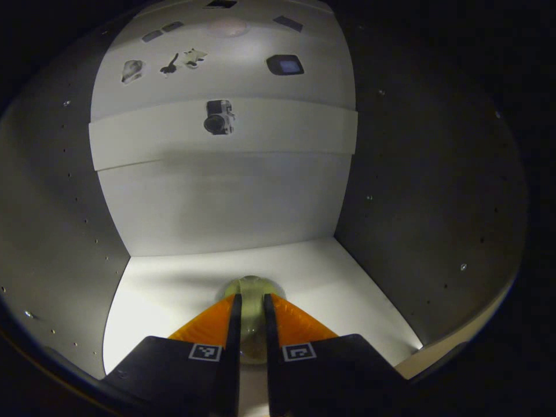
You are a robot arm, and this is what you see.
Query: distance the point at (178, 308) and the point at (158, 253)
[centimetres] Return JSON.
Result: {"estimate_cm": 11.5}
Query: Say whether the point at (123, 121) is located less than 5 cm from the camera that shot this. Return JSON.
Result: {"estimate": false}
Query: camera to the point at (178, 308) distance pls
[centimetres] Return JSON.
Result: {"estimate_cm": 16.5}
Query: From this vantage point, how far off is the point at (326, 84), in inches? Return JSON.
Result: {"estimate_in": 7.5}
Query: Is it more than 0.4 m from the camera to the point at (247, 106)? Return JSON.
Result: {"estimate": false}
